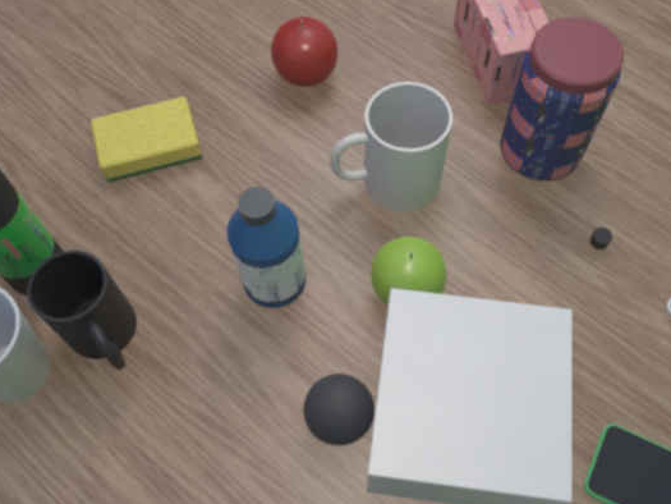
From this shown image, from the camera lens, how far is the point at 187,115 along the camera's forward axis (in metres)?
0.764

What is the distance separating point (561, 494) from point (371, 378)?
0.199 m

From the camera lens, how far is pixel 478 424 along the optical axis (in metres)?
0.544

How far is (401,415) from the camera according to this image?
54.9cm

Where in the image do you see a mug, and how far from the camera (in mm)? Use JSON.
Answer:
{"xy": [73, 294], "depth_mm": 668}

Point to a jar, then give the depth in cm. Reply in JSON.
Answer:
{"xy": [560, 97], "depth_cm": 63.3}

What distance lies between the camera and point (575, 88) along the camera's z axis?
622 millimetres

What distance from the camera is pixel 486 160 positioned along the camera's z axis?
0.759 meters

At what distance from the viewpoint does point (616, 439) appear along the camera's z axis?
0.602 metres

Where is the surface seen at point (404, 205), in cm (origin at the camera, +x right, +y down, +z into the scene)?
(7.1, -4.7, 72.3)

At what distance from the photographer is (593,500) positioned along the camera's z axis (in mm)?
585

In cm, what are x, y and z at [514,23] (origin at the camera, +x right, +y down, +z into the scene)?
(18.7, -23.7, 74.8)

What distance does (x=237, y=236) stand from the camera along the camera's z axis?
59.7cm
